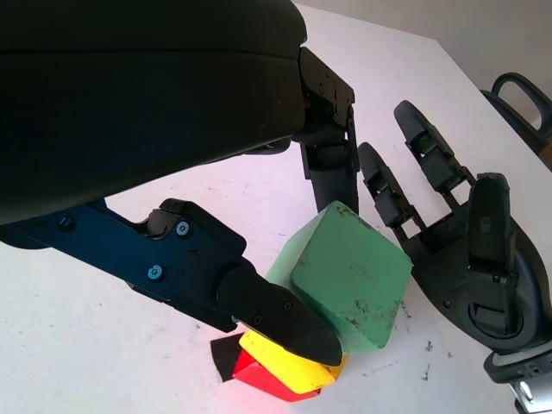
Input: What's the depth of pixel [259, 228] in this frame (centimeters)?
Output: Looks like 29.3 centimeters.
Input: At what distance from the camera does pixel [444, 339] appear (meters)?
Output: It's 0.307 meters away.
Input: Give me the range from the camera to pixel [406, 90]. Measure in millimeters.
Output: Roughly 613 millimeters.
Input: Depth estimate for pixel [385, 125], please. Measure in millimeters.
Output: 510 millimeters, roughly.
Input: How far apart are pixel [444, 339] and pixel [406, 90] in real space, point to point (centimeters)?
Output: 45.8 centimeters
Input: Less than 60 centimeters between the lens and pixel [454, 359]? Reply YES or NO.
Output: YES
